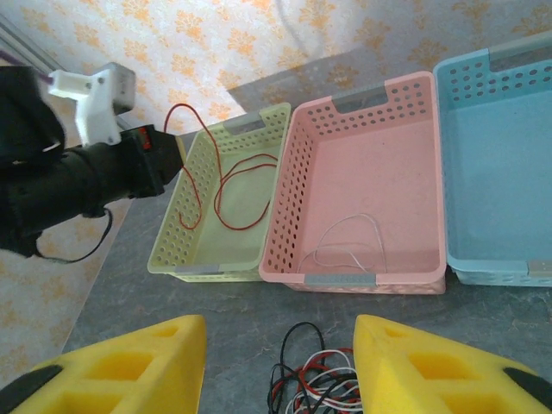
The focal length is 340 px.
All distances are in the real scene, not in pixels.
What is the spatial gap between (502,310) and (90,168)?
16.55 inches

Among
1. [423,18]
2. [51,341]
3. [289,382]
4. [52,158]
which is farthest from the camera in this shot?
[51,341]

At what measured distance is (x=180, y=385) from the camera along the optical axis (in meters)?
0.073

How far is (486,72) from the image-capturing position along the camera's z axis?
0.438 m

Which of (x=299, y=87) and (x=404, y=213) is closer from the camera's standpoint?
(x=404, y=213)

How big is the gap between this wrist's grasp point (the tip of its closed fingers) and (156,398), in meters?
0.040

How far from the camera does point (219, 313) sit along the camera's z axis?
1.672ft

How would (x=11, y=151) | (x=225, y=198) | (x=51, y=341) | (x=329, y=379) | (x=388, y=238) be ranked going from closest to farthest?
(x=11, y=151), (x=329, y=379), (x=388, y=238), (x=225, y=198), (x=51, y=341)

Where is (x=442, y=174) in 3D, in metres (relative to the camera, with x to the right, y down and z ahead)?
(0.176, -0.032, 0.362)

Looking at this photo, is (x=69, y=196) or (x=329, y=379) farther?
(x=329, y=379)

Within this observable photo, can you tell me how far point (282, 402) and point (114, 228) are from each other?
0.617 m

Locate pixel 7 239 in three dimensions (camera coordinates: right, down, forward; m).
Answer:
(-0.204, 0.026, 0.251)

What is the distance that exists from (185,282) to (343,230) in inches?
11.38

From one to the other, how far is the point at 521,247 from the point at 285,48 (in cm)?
46.2

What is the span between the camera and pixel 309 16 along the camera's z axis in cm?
52.7

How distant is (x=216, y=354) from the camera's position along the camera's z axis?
476 mm

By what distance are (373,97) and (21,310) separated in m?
0.755

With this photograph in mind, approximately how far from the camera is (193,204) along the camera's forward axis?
0.612m

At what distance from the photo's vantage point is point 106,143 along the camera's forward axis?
1.040 ft

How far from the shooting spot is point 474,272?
0.301m

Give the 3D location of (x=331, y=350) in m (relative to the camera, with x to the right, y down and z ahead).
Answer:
(0.060, 0.170, 0.390)

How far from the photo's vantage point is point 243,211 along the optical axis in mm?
591

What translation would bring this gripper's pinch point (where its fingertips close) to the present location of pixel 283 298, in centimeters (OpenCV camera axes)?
(0.5, 9.7, 37.8)

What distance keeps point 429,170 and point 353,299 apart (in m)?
0.205

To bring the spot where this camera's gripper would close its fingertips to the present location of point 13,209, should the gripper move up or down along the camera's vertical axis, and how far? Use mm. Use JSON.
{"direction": "up", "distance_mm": 32}

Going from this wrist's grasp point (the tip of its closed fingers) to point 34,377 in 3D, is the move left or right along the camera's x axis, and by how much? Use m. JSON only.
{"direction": "left", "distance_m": 0.045}
